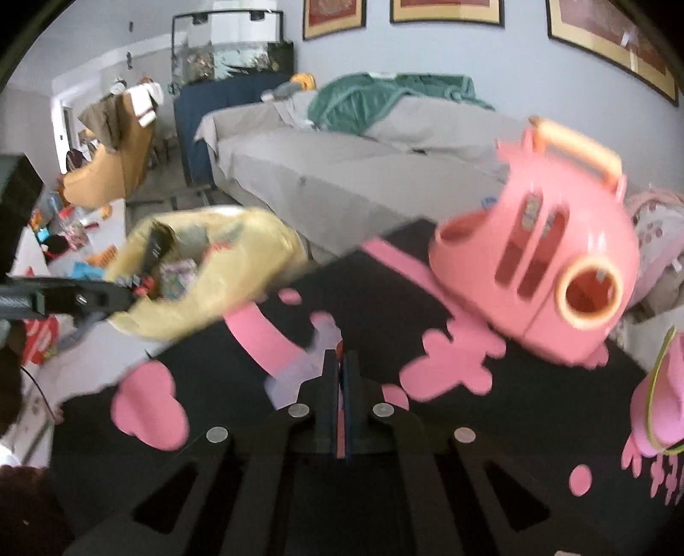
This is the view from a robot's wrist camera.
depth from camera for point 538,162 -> 5.4 inches
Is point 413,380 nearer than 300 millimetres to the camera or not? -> Yep
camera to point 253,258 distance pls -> 9.5 inches
